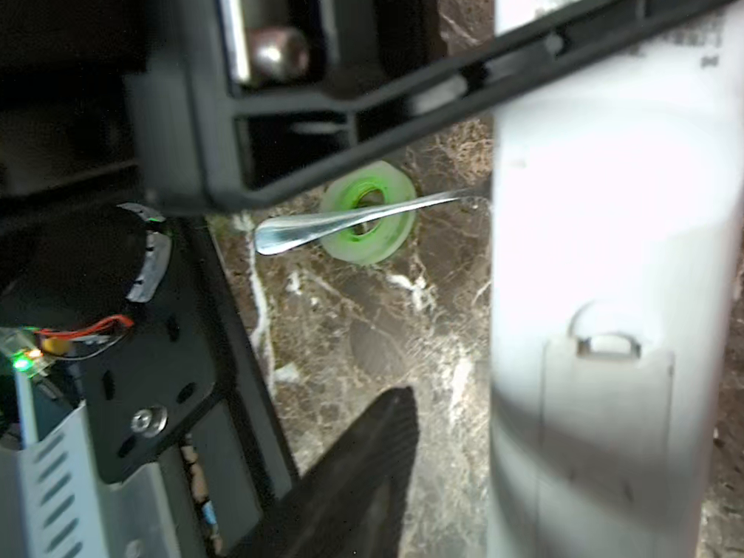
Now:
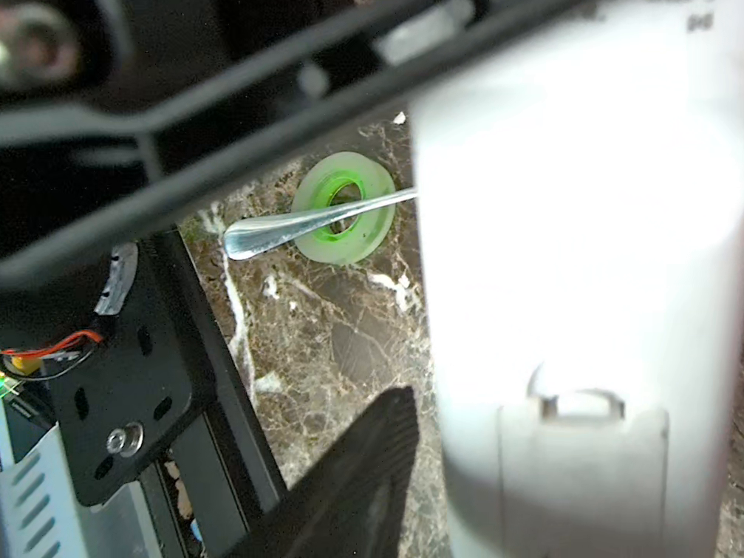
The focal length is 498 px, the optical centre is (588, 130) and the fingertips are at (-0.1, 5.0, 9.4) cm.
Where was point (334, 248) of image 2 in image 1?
[356, 249]
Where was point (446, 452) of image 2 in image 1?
[496, 383]
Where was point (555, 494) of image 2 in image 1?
[584, 418]
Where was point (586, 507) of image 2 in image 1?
[607, 430]
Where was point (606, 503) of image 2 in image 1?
[623, 428]
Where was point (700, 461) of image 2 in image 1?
[697, 397]
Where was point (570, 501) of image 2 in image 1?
[595, 424]
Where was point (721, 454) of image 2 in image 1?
[713, 400]
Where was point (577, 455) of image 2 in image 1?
[603, 385]
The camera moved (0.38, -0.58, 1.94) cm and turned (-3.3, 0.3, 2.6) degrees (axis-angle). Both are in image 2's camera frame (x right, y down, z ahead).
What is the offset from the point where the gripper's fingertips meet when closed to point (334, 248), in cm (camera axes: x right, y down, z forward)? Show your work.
Match in image 1: (356, 249)
Lens distortion: small
Corrected for the turn = (356, 249) rotated by (3.3, -0.3, -2.6) degrees = (361, 230)
Disparity in x = 361 - 334 = 27 px
Pixels from centre = 361 - 588 = -227 px
Depth = (focal length * move right - pixels from centre * move ahead) / disparity = (498 * 0.38 - (-227) * 1.94) / 27 = (189.24 - (-440.38)) / 27 = 629.62 / 27 = 23.3 cm
Right of the camera ≈ -11.9 cm
Down from the camera ≈ 5.2 cm
From the fingertips = (right, down, depth) - fingertips = (-11.9, 5.2, 23.3) - (-0.1, 5.0, 9.4) = (-11.8, 0.2, 13.9) cm
Would the fingertips close on that exact spot? no
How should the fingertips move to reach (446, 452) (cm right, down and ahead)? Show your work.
Match in image 1: (496, 383)
Lens distortion: small
Corrected for the turn = (496, 383) rotated by (3.3, -0.3, -2.6) degrees = (506, 352)
Disparity in y = 352 - 452 = -100 px
Pixels from centre = 352 - 130 = 222 px
Depth = (focal length * move down - pixels from centre * move ahead) / disparity = (498 * (-0.58) - 222 * 1.94) / (-100) = (-288.84 - 430.68) / (-100) = -719.52 / (-100) = 7.2 cm
Right of the camera ≈ -2.1 cm
Down from the camera ≈ 4.4 cm
From the fingertips = (right, down, depth) - fingertips = (-2.1, 4.4, 7.2) - (-0.1, 5.0, 9.4) = (-2.0, -0.6, -2.2) cm
Would the fingertips close on that exact spot? maybe
